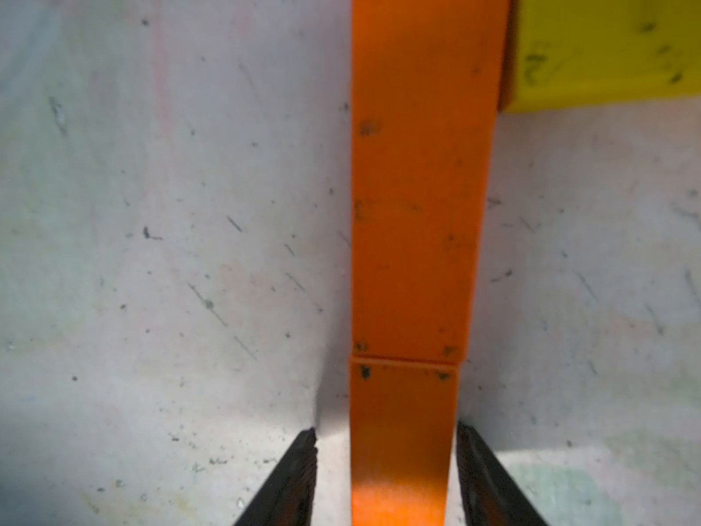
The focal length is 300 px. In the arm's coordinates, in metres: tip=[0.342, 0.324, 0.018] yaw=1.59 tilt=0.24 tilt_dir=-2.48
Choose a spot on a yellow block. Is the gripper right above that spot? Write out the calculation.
Yellow block: at (638, 50)
Going straight down, the gripper lands at: (381, 441)
Gap right in the image ≈ 0.048 m
Gap up in the image ≈ 0.096 m
Image right, in the arm's axes = (cos(yaw), sin(yaw)) = (cos(1.59), sin(1.59)) = (-0.019, 1.000)
Image up, in the arm's axes = (-sin(yaw), cos(yaw)) = (-1.000, -0.019)
Move = gap right × image right + gap up × image up = 0.048 × (-0.019, 1.000) + 0.096 × (-1.000, -0.019) = (-0.097, 0.046) m
Goal = tip + move = (0.342, 0.324) + (-0.097, 0.046) = (0.245, 0.370) m
Distance to move = √((-0.097)² + 0.046²) = 0.107 m
Lined up (within 0.02 m)? 0.107 ≥ 0.02, so no
